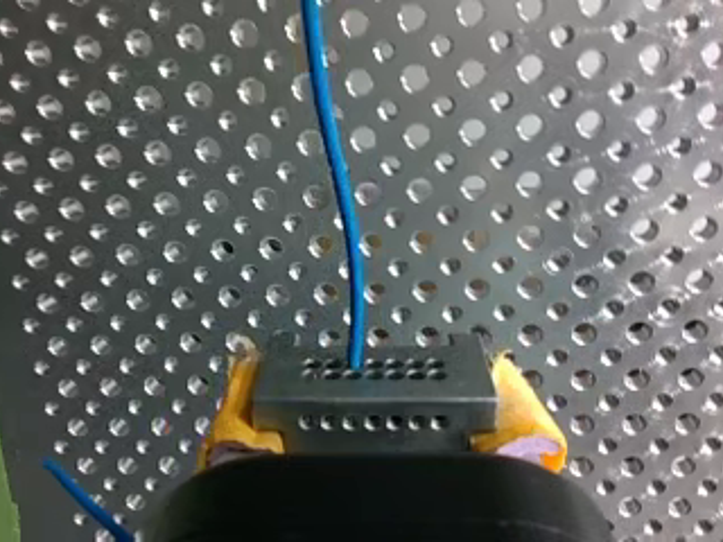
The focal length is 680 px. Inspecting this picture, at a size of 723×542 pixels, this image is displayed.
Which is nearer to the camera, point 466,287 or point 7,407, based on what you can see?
point 466,287

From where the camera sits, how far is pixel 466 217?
25.6 cm

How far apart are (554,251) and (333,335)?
94mm

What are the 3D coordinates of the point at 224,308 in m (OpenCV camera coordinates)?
(-0.056, 0.015, 0.280)

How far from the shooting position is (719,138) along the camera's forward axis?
237mm

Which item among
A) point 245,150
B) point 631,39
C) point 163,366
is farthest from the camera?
point 163,366

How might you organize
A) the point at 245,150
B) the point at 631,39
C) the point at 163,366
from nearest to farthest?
1. the point at 631,39
2. the point at 245,150
3. the point at 163,366

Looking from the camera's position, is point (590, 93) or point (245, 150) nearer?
point (590, 93)

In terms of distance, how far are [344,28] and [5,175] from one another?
148mm

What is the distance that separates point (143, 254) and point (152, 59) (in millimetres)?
76

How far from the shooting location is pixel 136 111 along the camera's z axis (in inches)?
10.22

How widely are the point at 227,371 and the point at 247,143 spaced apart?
97 millimetres

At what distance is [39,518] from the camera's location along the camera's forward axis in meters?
0.327

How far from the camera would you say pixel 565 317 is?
0.862 ft

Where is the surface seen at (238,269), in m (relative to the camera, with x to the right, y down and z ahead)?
(-0.050, 0.000, 0.274)

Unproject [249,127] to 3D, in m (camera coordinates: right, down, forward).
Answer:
(-0.042, -0.054, 0.256)

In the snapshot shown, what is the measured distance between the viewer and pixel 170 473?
1.014 feet

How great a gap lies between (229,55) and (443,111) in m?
0.080

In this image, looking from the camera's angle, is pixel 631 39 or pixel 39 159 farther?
pixel 39 159

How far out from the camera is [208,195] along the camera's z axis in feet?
0.872

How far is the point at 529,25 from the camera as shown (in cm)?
23.3

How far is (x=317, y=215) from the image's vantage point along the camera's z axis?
10.33 inches

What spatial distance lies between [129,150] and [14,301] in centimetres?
8.8
